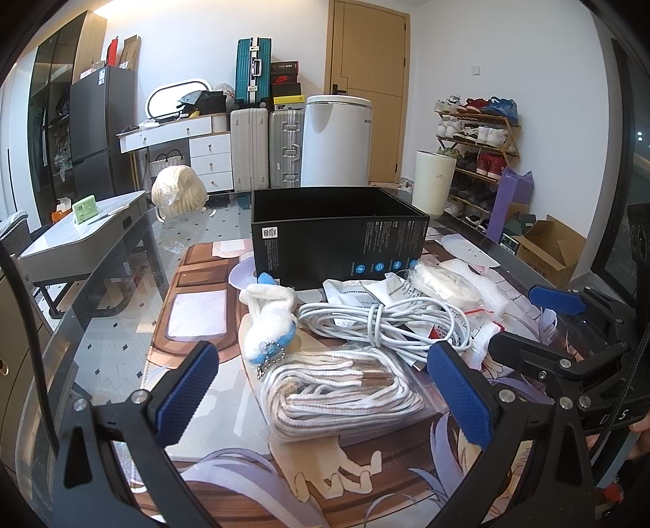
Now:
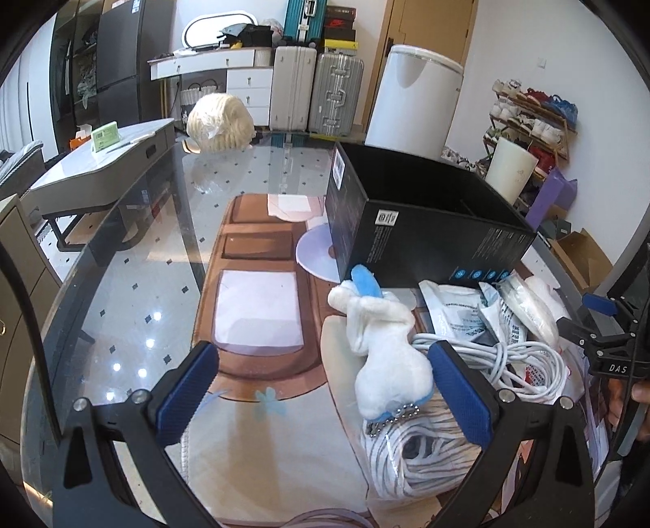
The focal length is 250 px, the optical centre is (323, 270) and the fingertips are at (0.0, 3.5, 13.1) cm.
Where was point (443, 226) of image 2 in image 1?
[320, 230]
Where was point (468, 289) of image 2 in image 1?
[373, 281]
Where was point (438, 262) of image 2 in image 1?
[335, 262]
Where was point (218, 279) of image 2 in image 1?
[173, 300]
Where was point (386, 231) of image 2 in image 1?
[274, 242]
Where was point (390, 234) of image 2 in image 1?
[277, 244]
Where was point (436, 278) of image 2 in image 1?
[339, 276]
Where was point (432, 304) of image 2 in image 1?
[329, 294]
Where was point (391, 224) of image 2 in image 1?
[275, 236]
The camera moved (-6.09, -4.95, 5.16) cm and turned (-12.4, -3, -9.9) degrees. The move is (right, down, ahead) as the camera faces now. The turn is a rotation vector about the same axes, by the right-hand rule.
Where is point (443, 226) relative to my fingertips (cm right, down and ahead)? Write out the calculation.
In image 1: (320, 230)
Lens distortion: too large to triangulate
Depth ≈ 14.8 cm
Right of the camera ≈ 7.8 cm
Down from the camera ≈ -2.9 cm
From the fingertips = (right, down, depth) - fingertips = (7.8, -2.9, 14.8) - (0.0, 3.5, 13.1) = (7.8, -6.4, 1.7) cm
Between the fingers? no
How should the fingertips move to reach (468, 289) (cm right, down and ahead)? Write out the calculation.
In image 1: (373, 281)
Lens distortion: too large to triangulate
Depth ≈ 19.4 cm
Right of the camera ≈ 12.7 cm
Down from the camera ≈ 1.7 cm
From the fingertips = (right, down, depth) - fingertips = (12.7, 1.7, 19.4) - (0.0, 3.5, 13.1) = (12.7, -1.8, 6.3) cm
Between the fingers? no
